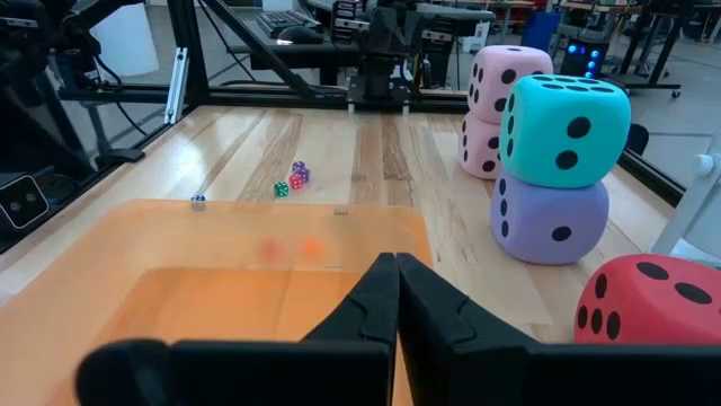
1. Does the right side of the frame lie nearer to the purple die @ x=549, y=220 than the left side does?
Yes
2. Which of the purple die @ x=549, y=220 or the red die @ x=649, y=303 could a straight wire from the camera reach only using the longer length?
The purple die
